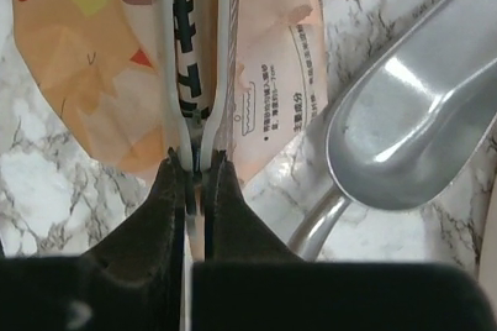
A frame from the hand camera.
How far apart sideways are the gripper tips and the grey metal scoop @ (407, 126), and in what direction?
With respect to the gripper tips, the lateral displacement of the grey metal scoop @ (407, 126) is 119 millimetres right.
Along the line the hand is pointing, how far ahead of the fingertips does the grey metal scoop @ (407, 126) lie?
Projected onto the approach axis, the distance from the fingertips to the grey metal scoop @ (407, 126) comes to 98 millimetres.
